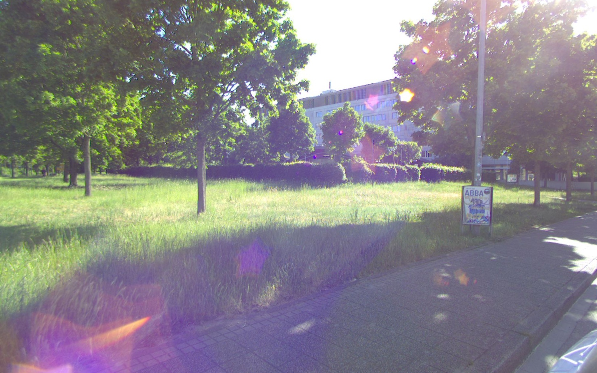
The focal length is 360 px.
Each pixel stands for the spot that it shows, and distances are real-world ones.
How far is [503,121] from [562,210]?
8054mm

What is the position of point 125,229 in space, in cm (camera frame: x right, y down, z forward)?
(-348, 83, 711)

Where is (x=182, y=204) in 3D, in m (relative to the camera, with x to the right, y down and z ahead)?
(-4.53, 0.70, 13.86)

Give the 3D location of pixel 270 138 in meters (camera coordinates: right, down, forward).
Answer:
(-3.10, -5.13, 39.77)

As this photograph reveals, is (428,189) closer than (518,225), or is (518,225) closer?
(518,225)

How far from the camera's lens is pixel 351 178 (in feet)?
106

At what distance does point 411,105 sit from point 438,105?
90 centimetres

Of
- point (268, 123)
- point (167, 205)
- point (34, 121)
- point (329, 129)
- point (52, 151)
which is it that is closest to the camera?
point (167, 205)

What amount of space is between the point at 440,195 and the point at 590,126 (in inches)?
352

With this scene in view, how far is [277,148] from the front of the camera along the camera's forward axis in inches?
1601

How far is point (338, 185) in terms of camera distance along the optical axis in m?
31.0

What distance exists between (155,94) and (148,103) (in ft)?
1.85

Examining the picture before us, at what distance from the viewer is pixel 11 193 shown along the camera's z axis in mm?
14266

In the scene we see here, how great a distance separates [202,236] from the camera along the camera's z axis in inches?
252

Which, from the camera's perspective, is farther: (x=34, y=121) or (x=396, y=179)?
(x=396, y=179)

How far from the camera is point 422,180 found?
3992 centimetres

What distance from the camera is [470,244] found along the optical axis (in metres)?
7.49

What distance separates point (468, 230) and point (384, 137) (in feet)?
105

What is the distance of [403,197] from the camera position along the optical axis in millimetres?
20546

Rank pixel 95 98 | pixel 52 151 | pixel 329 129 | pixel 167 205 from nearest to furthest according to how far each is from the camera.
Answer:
pixel 167 205 < pixel 95 98 < pixel 52 151 < pixel 329 129

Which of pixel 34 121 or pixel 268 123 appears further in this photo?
pixel 268 123

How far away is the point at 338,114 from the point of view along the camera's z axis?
34.4m

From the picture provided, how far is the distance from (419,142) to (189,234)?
9499 millimetres
